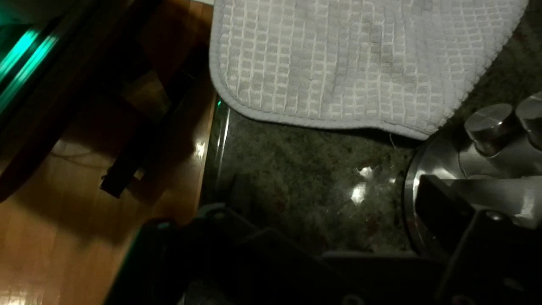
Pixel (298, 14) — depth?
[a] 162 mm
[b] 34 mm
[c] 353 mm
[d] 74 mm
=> [c]
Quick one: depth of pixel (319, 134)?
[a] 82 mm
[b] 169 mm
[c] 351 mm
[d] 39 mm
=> [c]
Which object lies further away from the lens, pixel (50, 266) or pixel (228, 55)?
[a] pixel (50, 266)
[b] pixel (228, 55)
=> [a]
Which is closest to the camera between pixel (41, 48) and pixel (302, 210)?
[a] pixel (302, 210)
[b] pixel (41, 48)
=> [a]
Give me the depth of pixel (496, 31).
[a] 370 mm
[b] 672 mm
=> [a]
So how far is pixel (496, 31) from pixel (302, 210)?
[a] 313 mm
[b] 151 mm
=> [a]
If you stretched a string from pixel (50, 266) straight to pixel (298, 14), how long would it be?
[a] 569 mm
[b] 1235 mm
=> [b]
